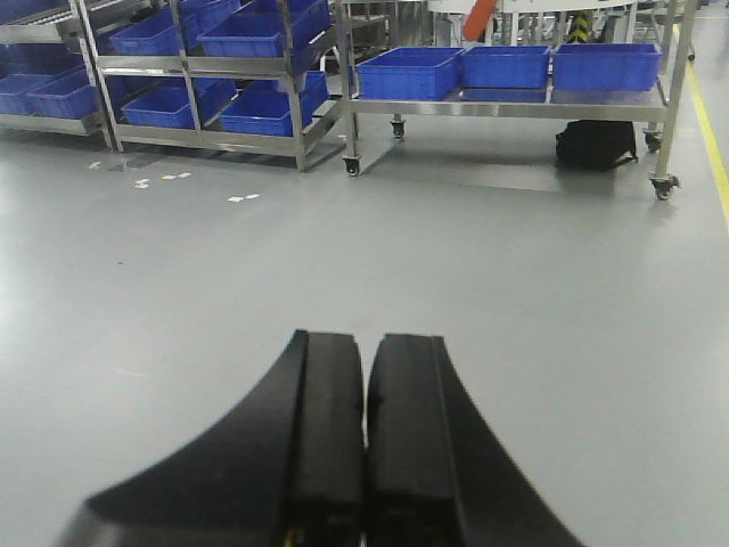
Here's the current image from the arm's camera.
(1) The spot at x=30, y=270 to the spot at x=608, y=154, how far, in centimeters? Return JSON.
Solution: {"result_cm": 255.7}
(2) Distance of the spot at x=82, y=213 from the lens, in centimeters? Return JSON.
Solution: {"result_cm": 264.4}
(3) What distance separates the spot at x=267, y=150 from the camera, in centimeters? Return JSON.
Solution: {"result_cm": 308.7}
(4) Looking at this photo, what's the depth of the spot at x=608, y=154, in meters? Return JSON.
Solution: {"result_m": 2.703}
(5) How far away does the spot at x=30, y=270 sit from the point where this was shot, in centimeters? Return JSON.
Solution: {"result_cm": 216.2}
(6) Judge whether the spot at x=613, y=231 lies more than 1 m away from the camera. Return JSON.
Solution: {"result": true}
